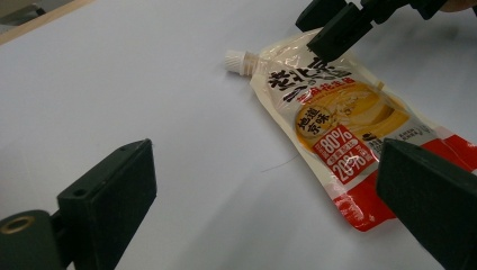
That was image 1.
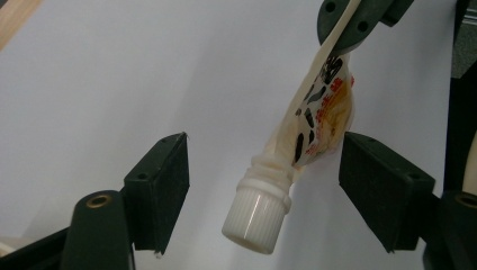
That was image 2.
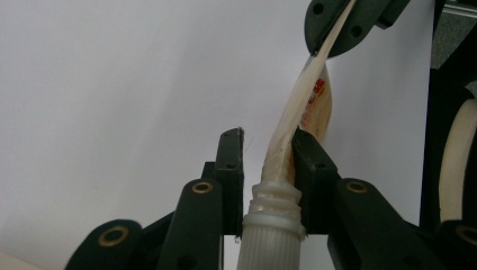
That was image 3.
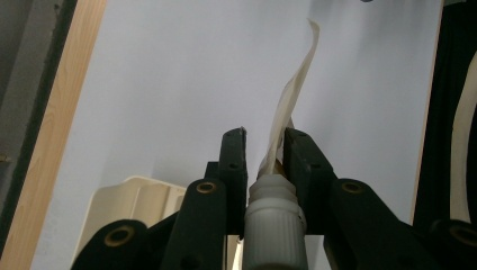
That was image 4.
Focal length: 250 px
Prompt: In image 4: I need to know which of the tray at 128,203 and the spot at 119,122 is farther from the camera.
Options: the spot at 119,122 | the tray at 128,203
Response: the spot at 119,122

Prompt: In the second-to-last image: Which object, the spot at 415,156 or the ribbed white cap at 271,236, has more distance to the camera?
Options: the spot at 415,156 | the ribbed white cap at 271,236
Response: the spot at 415,156

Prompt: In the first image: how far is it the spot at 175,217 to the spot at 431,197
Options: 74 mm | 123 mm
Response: 123 mm

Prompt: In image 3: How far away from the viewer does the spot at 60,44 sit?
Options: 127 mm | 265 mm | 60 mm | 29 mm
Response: 265 mm

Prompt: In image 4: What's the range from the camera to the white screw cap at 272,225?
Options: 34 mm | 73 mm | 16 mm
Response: 73 mm

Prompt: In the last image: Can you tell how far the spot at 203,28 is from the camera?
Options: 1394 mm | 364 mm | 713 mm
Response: 364 mm

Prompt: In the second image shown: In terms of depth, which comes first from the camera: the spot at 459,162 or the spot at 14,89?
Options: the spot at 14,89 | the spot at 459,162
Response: the spot at 459,162

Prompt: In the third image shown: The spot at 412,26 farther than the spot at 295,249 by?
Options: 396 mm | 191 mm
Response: 191 mm

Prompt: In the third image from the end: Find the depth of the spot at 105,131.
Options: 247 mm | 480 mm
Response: 247 mm

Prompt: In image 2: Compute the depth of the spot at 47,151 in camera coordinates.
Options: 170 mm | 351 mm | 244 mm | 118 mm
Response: 244 mm

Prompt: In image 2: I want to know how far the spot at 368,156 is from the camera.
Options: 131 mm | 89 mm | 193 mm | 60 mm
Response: 89 mm

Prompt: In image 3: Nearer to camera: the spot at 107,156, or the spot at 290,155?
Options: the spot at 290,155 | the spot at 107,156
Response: the spot at 290,155

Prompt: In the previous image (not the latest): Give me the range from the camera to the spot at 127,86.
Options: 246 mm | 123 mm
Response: 246 mm

